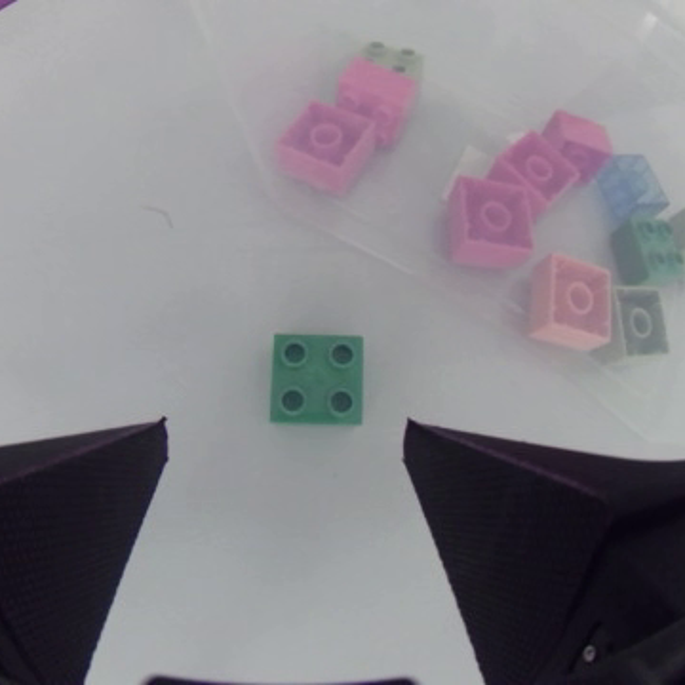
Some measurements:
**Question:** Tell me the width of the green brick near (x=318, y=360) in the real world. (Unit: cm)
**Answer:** 3.0

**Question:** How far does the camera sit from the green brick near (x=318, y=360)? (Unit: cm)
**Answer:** 14.6

